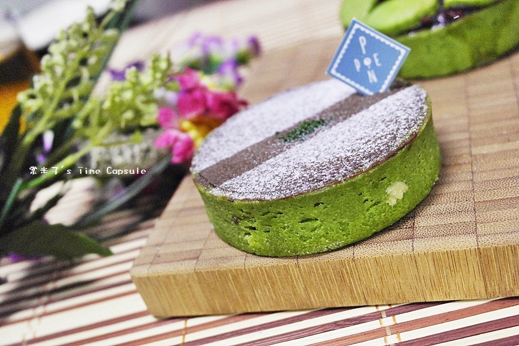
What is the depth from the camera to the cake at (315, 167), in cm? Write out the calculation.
Edge pixels: (204, 207), (435, 131)
Physical size across the view ≈ 8.4 cm
Apparent size = √((435 - 204)² + (207 - 131)²) = 243 px
Focal length ≈ 660 px
Distance = focal length · physical size / apparent size = 660 · 8.4 / 243 = 22.8 cm
